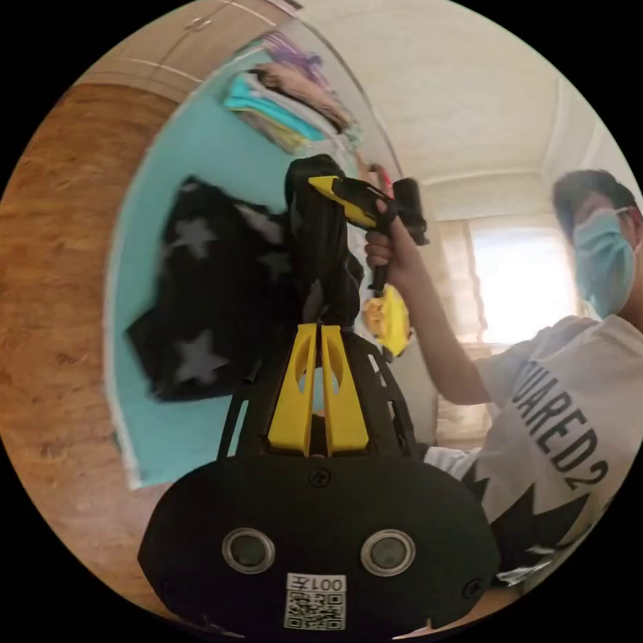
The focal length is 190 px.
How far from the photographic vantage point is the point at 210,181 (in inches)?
11.11

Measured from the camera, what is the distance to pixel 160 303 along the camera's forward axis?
0.204 m

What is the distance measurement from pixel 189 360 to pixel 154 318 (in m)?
0.073

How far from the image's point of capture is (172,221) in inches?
8.71

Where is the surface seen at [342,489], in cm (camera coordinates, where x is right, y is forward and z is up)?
(0.6, 4.1, -4.6)

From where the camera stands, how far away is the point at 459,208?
1.885 meters

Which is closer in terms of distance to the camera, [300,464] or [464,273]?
[300,464]

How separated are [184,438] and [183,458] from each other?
3.2cm

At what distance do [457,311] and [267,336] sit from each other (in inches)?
96.11

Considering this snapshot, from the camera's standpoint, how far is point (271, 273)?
391mm

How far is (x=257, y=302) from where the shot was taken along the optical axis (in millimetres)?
345

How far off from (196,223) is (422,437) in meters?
3.478

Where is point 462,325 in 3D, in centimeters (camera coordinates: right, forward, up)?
(174.3, 202.5, -4.0)

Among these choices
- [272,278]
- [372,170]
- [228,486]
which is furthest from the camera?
[372,170]

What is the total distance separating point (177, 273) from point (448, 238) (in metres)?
2.690

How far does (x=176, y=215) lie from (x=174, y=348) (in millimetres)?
202

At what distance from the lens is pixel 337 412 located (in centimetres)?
7.0

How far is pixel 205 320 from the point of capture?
0.254 meters

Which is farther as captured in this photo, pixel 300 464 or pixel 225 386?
pixel 225 386

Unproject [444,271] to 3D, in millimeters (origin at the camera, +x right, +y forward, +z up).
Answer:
(1472, 2013, 606)

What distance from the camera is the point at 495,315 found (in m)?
1.782

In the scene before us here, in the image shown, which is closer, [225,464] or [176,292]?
[225,464]

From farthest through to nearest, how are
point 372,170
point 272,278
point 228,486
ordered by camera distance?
point 372,170 > point 272,278 > point 228,486
